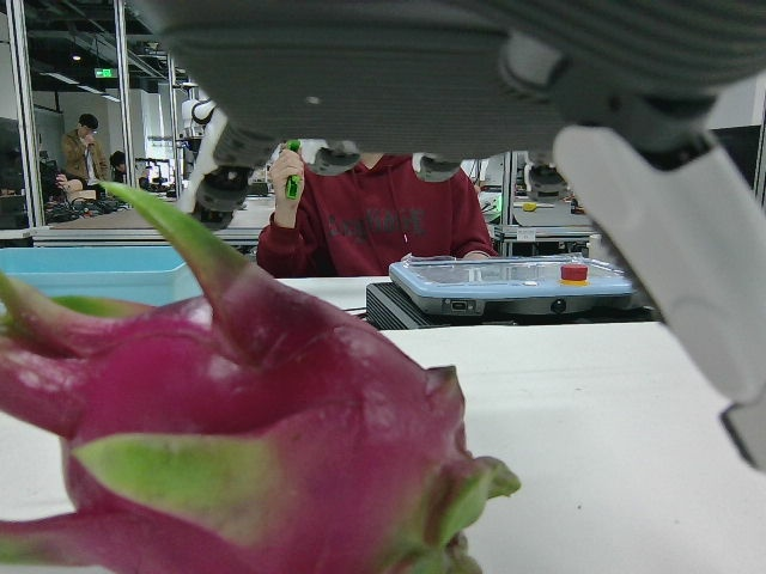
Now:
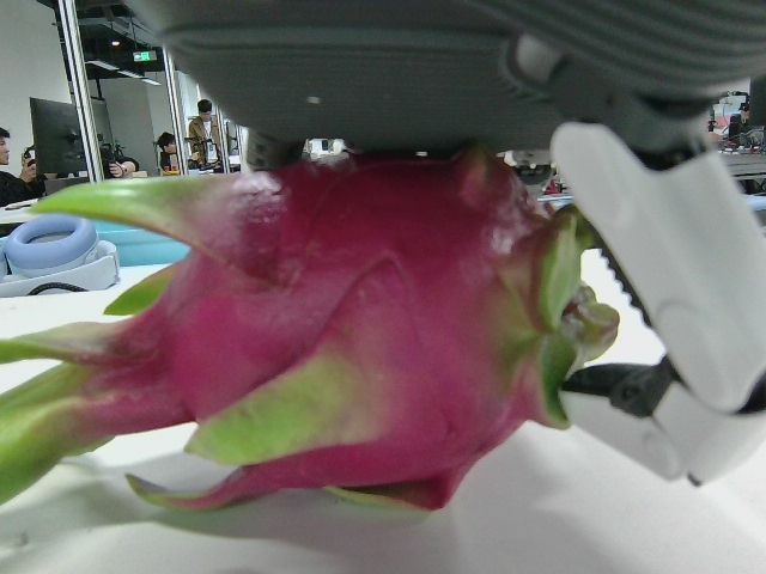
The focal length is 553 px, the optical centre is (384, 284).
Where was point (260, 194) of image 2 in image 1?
moved
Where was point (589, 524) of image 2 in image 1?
out of view
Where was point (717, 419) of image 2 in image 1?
out of view
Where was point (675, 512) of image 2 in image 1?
out of view
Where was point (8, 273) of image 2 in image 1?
out of view
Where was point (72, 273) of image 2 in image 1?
out of view
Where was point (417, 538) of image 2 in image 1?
out of view
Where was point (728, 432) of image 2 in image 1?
out of view
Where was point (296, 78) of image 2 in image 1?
on the gripper
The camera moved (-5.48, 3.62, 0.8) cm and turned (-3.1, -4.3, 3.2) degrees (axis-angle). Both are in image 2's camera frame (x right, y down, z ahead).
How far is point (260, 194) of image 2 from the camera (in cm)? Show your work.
Match in image 1: it moved, so can't triangulate
Depth by eye ~ 11.7 cm
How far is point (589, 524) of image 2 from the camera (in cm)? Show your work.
Match in image 1: out of view, so can't triangulate
Depth by eye ~ 15.8 cm
